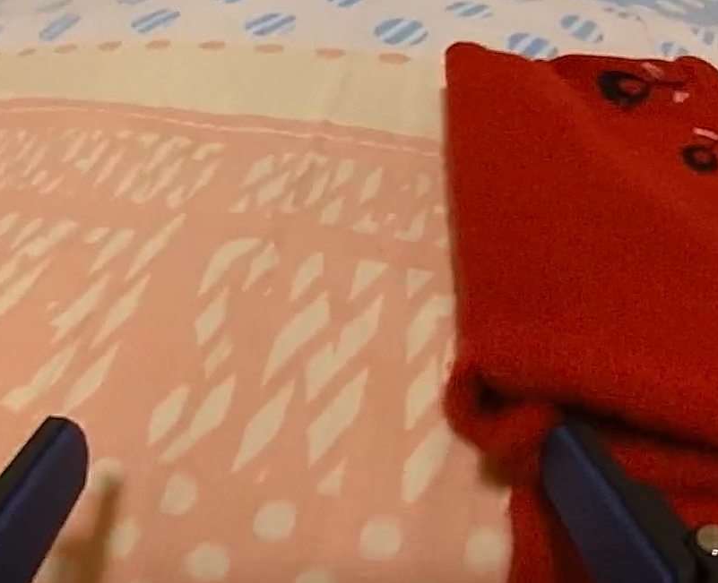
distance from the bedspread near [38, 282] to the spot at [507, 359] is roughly 5.9 in
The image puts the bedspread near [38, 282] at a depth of 6.4 in.
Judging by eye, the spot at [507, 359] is 4.7 in from the camera.
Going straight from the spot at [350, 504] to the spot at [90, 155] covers 6.9 in.
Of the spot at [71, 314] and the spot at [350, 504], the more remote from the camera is the spot at [71, 314].
